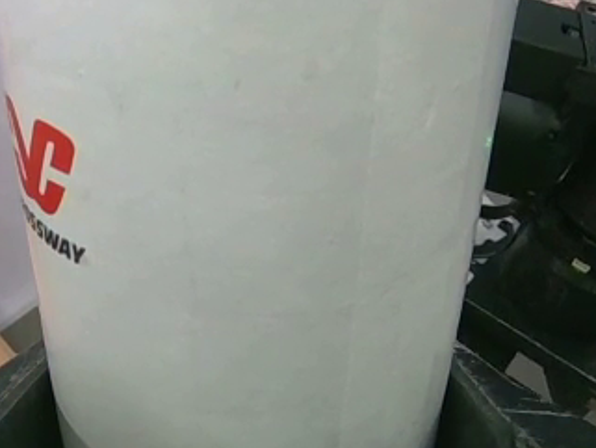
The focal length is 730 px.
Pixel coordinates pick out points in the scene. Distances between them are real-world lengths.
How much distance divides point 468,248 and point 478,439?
27 millimetres

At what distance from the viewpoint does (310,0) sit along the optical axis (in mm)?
64

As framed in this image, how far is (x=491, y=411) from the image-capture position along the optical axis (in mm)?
98

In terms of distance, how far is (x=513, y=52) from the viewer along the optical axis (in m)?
0.252

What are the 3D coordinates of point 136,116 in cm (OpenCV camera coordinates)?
(-1.6, -1.0, 7.0)

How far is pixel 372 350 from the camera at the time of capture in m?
0.086

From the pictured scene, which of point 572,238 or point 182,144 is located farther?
point 572,238

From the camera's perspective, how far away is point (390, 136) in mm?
72

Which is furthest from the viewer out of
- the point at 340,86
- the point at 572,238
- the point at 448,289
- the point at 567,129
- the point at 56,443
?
the point at 572,238

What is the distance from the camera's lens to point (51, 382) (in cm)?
11.2

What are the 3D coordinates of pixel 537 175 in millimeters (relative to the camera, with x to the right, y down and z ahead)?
(86, -17, 269)

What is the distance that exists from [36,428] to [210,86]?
6.6 centimetres

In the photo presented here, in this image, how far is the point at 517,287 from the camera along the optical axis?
0.323 metres

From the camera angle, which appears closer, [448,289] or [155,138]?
[155,138]

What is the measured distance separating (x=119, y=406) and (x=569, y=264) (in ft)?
0.806

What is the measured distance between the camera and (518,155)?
265 millimetres

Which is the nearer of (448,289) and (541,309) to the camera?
(448,289)

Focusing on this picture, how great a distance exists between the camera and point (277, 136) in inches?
2.72

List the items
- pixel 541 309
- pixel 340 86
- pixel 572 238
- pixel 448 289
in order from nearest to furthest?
pixel 340 86 → pixel 448 289 → pixel 572 238 → pixel 541 309

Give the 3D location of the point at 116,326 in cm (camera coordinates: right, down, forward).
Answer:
(-2.1, 1.2, 8.3)

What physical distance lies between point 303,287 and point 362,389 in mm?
18

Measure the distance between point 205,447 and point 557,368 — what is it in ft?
0.870
